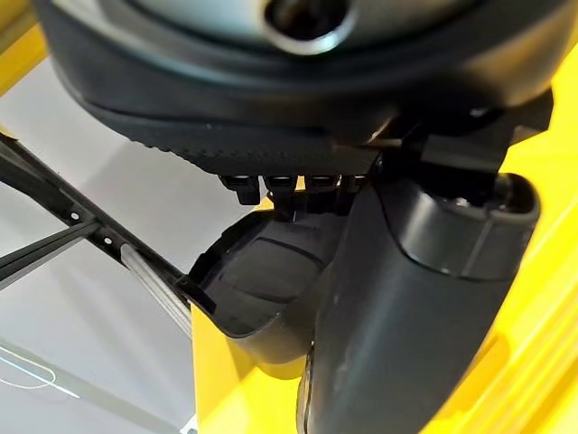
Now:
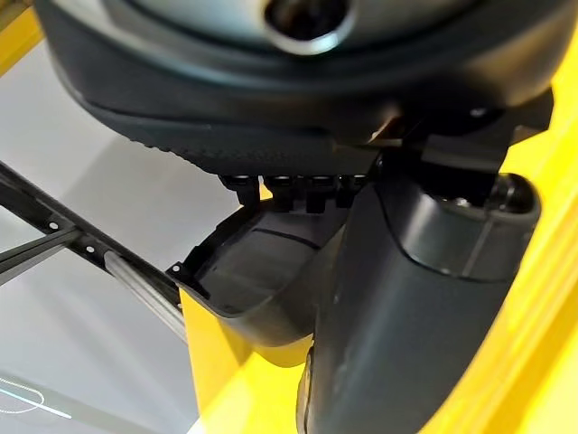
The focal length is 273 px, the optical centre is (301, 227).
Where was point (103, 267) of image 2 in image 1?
[119, 259]
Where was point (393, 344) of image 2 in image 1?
on the gripper
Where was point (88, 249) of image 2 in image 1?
[106, 240]
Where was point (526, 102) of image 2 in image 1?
on the gripper
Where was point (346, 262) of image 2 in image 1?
on the gripper
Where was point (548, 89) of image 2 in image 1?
on the gripper
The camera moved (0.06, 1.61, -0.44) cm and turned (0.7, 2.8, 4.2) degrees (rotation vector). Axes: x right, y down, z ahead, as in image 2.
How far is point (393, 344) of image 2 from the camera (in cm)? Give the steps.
Same point in image 1: it moves with the camera, so can't triangulate
Depth ≈ 6.2 cm
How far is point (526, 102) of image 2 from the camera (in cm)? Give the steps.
Same point in image 1: it moves with the camera, so can't triangulate
Depth ≈ 5.0 cm
